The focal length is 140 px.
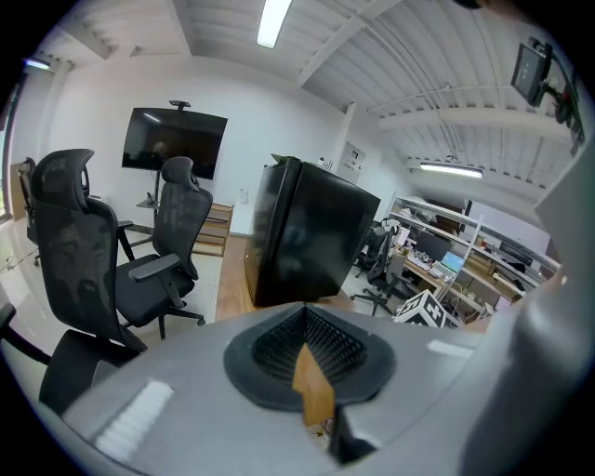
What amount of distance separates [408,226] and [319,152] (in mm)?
2781

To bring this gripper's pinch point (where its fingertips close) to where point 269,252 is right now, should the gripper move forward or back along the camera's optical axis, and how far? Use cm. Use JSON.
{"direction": "forward", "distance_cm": 27.5}

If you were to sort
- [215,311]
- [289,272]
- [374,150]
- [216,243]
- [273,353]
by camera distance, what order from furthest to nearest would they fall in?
[374,150] > [216,243] > [215,311] > [289,272] > [273,353]

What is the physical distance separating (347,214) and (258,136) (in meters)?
1.84

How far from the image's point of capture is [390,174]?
2.69 m

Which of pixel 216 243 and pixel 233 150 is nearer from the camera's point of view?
pixel 233 150

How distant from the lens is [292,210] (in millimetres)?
357

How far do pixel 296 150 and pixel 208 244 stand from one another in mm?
1822

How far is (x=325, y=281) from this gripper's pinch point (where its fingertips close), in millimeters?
449

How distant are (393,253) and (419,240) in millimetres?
1232

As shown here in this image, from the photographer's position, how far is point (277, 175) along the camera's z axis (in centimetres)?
36.6

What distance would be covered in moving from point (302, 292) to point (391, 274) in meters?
1.38

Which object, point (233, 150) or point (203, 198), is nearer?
point (203, 198)

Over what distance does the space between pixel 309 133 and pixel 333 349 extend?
2.36m

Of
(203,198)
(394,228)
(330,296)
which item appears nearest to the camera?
(330,296)

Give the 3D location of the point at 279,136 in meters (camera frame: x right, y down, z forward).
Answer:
(-0.276, -1.377, 1.686)

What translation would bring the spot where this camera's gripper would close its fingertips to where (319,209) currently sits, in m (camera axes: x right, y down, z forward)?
(0.048, -0.127, 0.275)

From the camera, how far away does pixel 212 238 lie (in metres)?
1.75

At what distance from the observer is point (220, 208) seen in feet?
5.46

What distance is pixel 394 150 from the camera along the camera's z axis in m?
2.48

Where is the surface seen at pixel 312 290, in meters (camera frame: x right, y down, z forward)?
(0.052, 0.214, 0.523)

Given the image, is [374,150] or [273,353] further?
[374,150]

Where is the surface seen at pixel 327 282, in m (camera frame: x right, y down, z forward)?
(0.113, 0.186, 0.537)

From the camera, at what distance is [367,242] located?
2.38 metres

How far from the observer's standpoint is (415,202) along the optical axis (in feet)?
8.92

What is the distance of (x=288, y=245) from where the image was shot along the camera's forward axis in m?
0.40

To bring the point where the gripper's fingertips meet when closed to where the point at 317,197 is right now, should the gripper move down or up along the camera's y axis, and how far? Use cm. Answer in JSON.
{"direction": "up", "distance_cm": 15.7}
